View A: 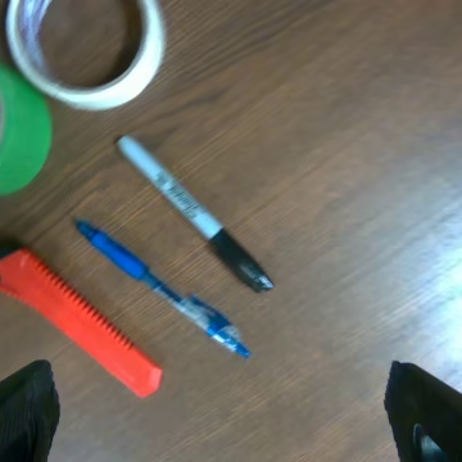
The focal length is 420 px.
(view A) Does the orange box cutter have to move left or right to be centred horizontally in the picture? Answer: Right
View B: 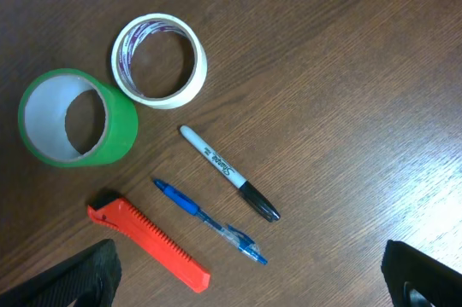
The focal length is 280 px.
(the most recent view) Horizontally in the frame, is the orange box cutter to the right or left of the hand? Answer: Left
